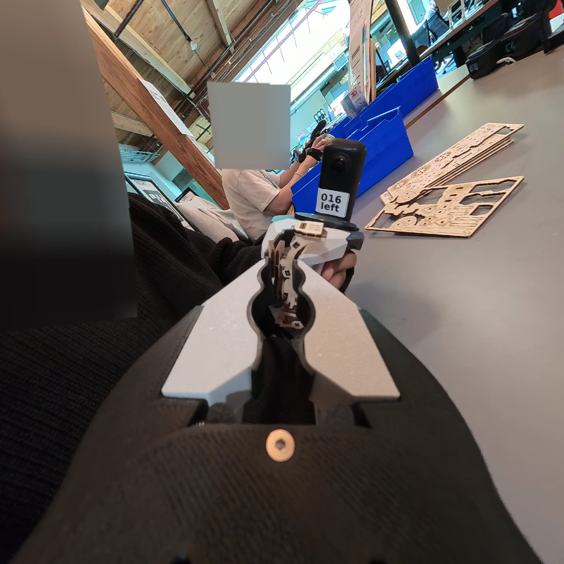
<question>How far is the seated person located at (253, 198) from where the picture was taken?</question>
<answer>118.1 centimetres</answer>
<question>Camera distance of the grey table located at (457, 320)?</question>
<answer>19.1 centimetres</answer>
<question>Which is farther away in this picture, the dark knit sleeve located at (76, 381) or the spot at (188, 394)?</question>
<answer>The dark knit sleeve located at (76, 381)</answer>
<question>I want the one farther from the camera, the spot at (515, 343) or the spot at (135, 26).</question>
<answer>The spot at (135, 26)</answer>
